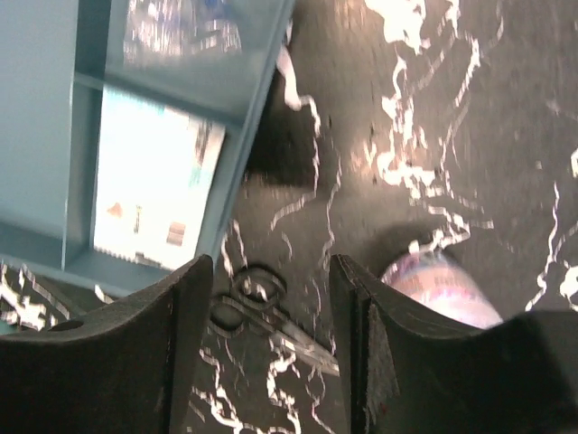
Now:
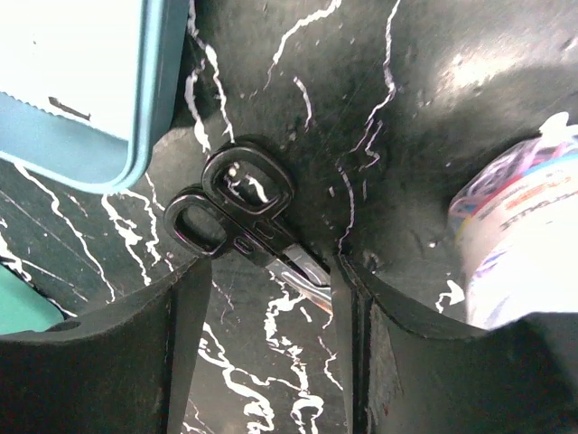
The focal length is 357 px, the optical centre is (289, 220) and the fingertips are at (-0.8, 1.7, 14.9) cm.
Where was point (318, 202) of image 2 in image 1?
[299, 298]
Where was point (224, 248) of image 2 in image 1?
[240, 331]
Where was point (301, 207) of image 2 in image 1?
[289, 301]
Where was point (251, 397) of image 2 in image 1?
out of view
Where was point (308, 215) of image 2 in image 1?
[293, 306]
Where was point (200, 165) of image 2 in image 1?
[227, 282]
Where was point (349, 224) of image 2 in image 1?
[318, 309]
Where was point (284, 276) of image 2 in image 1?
[281, 344]
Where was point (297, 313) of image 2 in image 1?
[290, 372]
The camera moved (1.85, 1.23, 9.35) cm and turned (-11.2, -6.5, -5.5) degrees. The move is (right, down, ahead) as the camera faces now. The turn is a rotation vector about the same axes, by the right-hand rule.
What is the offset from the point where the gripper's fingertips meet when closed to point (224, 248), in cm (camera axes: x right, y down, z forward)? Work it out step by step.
Match in image 1: (240, 331)
Lens distortion: small
Corrected for the turn = (240, 331) rotated by (11.2, 6.5, 5.5) degrees = (275, 254)
Parallax in x = 275 − 224 = 51 px
Pixels from centre = 275 − 289 = -14 px
Depth = (focal length × move right − pixels from centre × move ahead) / parallax = (357 × 1.85 − (-14) × 9.35) / 51 = (660.45 − (-130.9)) / 51 = 791.35 / 51 = 15.5 cm
Right of the camera = (x − centre x) × depth / focal length = (224 − 289) × 15.5 / 357 = -2.8 cm
Down from the camera = (y − centre y) × depth / focal length = (248 − 220) × 15.5 / 357 = 1.2 cm
Offset = (right, down, depth) − fingertips = (-2.8, 1.2, 15.5) − (-0.8, 1.7, 14.9) = (-2.0, -0.5, 0.6) cm
Would the fingertips close on that exact spot? maybe
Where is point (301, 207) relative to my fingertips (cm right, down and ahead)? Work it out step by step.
Match in image 1: (289, 301)
Lens distortion: small
Corrected for the turn = (289, 301) rotated by (11.2, 6.5, 5.5) degrees = (325, 232)
Parallax in y = 232 − 207 = 25 px
Pixels from centre = 232 − 220 = 12 px
Depth = (focal length × move down − pixels from centre × move ahead) / parallax = (357 × 1.23 − 12 × 9.35) / 25 = (439.11 − 112.2) / 25 = 326.91 / 25 = 13.1 cm
Right of the camera = (x − centre x) × depth / focal length = (301 − 289) × 13.1 / 357 = 0.4 cm
Down from the camera = (y − centre y) × depth / focal length = (207 − 220) × 13.1 / 357 = -0.5 cm
Offset = (right, down, depth) − fingertips = (0.4, -0.5, 13.1) − (-0.8, 1.7, 14.9) = (1.2, -2.2, -1.8) cm
Would the fingertips close on that exact spot? no
